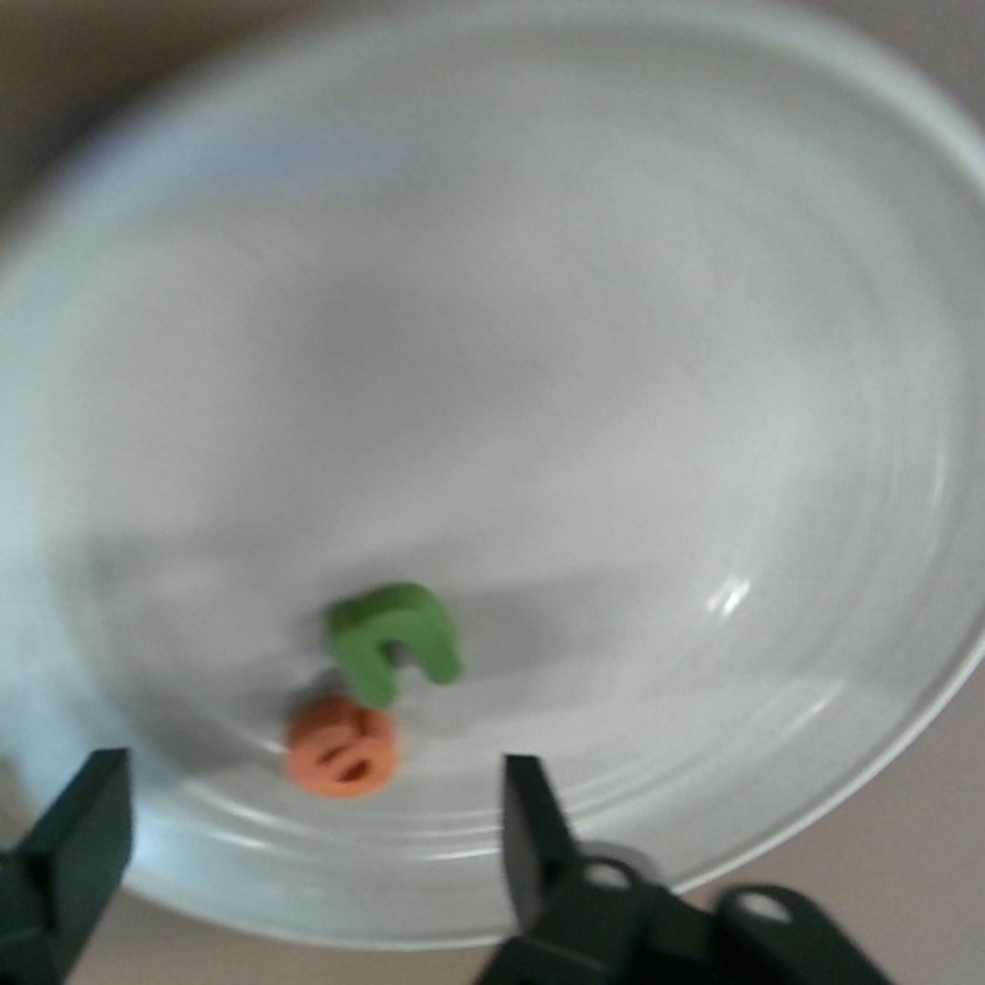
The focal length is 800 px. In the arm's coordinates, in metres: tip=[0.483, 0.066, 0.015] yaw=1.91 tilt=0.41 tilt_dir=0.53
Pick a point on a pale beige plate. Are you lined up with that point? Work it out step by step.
Pale beige plate: at (698, 308)
Going straight down, the gripper lands at: (319, 737)
Offset right in the image ≈ 0.070 m
Offset up in the image ≈ 0.092 m
Image right, in the arm's axes = (cos(yaw), sin(yaw)) = (cos(1.91), sin(1.91)) = (-0.333, 0.943)
Image up, in the arm's axes = (-sin(yaw), cos(yaw)) = (-0.943, -0.333)
Move = offset right · image right + offset up · image up = 0.070 · (-0.333, 0.943) + 0.092 · (-0.943, -0.333) = (-0.110, 0.035) m
Target = tip + move = (0.483, 0.066) + (-0.110, 0.035) = (0.373, 0.101) m
Length of the move = √((-0.110)² + 0.035²) = 0.115 m
Lined up (within 0.02 m)? 0.115 ≥ 0.02, so no
